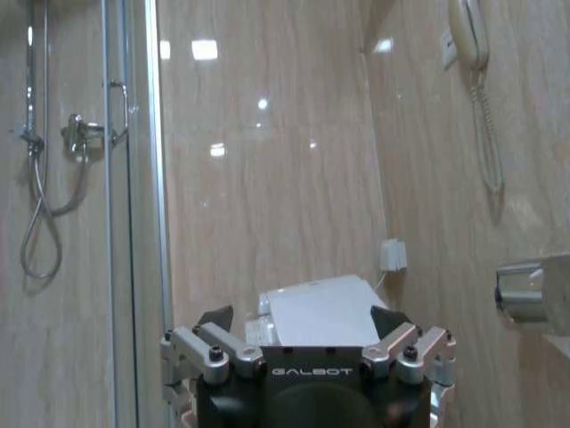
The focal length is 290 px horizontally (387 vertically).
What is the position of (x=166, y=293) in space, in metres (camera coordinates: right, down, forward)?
(-0.541, 0.254, 1.272)

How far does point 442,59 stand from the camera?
108.1cm

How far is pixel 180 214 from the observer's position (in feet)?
4.41

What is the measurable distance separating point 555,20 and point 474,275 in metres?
0.58

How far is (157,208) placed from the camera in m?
1.31

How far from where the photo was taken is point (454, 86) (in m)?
1.03

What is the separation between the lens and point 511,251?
85.4 centimetres

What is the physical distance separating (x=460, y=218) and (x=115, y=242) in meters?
1.17

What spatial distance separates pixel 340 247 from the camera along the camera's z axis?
147.6 cm

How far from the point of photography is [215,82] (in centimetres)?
146.3

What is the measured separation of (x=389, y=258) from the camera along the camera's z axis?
4.506ft

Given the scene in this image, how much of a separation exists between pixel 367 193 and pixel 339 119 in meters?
0.33

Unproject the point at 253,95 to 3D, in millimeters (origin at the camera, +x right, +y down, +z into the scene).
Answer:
(-184, -465, 1494)

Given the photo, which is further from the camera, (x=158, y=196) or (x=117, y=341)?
(x=158, y=196)

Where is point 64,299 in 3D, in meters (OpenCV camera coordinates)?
(-0.934, 0.257, 1.196)

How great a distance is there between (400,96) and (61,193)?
1543 millimetres

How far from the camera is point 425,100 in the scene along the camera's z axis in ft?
3.87

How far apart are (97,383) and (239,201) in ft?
2.69

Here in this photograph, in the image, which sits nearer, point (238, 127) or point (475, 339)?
point (475, 339)

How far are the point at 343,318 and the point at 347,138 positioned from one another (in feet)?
2.84
